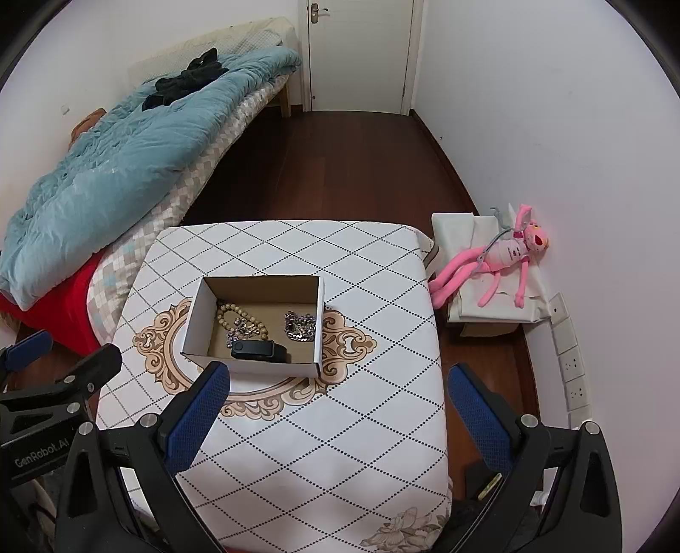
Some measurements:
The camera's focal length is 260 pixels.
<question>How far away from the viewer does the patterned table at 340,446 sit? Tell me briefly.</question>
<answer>The depth is 28.9 centimeters.</answer>
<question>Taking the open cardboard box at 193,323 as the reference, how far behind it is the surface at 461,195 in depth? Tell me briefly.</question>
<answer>90.6 centimeters behind.</answer>
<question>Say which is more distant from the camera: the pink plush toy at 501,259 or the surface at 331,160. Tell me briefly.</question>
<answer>The surface at 331,160 is further.</answer>
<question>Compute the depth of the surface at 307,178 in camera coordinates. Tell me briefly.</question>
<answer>Estimated at 131.0 centimeters.</answer>
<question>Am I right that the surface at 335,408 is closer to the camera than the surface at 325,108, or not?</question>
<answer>Yes</answer>
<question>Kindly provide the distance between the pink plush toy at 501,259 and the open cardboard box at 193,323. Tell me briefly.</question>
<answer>Estimated: 82.0 centimeters.</answer>
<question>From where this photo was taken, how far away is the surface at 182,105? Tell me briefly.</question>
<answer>Somewhere near 84.4 centimeters.</answer>
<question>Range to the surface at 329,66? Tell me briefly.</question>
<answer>Approximately 152.7 centimeters.</answer>
